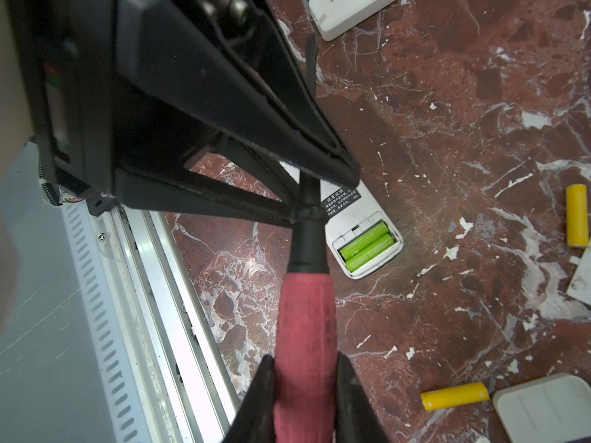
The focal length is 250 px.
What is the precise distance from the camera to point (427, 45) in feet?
0.806

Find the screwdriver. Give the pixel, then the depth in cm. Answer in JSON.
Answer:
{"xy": [307, 314], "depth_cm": 8.3}

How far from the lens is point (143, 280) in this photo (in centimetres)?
28.9

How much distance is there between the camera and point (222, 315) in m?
0.248

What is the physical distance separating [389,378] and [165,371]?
214mm

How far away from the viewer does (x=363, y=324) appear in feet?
0.684

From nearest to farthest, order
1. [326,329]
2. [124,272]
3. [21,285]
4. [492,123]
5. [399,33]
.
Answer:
[326,329] < [492,123] < [399,33] < [124,272] < [21,285]

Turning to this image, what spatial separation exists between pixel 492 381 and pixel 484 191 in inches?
5.30

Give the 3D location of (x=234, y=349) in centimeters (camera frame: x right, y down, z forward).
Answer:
(-5.7, 11.3, 23.6)

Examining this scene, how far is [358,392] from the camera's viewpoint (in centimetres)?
7.2

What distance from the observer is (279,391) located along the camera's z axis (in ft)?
0.268

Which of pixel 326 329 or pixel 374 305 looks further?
pixel 374 305

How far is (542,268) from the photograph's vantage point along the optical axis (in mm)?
181

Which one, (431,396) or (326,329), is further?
(431,396)

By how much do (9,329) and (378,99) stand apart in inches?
20.42

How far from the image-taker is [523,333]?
17.6 cm

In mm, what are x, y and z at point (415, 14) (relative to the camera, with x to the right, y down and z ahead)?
(124, -200, 257)

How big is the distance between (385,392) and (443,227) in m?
0.133
